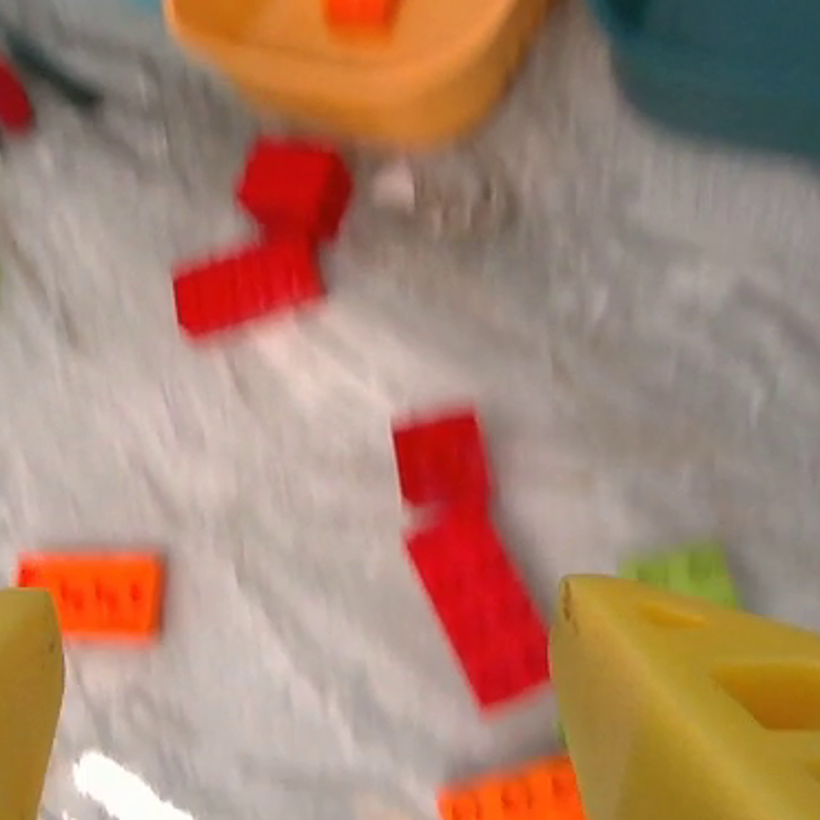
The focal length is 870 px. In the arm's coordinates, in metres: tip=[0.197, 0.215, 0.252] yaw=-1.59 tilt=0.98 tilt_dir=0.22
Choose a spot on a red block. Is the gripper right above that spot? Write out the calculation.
Red block: at (482, 603)
Where the gripper would land: (542, 712)
Error right in the image ≈ -0.014 m
Error up in the image ≈ 0.033 m
Image right, in the arm's axes = (cos(yaw), sin(yaw)) = (cos(-1.59), sin(-1.59)) = (-0.019, -1.000)
Image up, in the arm's axes = (-sin(yaw), cos(yaw)) = (1.000, -0.019)
Move = error right × image right + error up × image up = -0.014 × (-0.019, -1.000) + 0.033 × (1.000, -0.019) = (0.033, 0.013) m
Goal = tip + move = (0.197, 0.215) + (0.033, 0.013) = (0.230, 0.228) m
Length of the move = √(0.033² + 0.013²) = 0.035 m
Lined up (within 0.02 m)? 0.035 ≥ 0.02, so no
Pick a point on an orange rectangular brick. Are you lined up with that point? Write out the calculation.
Orange rectangular brick: at (107, 595)
Where the gripper would land: (542, 712)
Error right in the image ≈ -0.160 m
Error up in the image ≈ 0.046 m
Image right, in the arm's axes = (cos(yaw), sin(yaw)) = (cos(-1.59), sin(-1.59)) = (-0.019, -1.000)
Image up, in the arm's axes = (-sin(yaw), cos(yaw)) = (1.000, -0.019)
Move = error right × image right + error up × image up = -0.160 × (-0.019, -1.000) + 0.046 × (1.000, -0.019) = (0.049, 0.159) m
Goal = tip + move = (0.197, 0.215) + (0.049, 0.159) = (0.246, 0.374) m
Length of the move = √(0.049² + 0.159²) = 0.166 m
Lined up (within 0.02 m)? 0.166 ≥ 0.02, so no
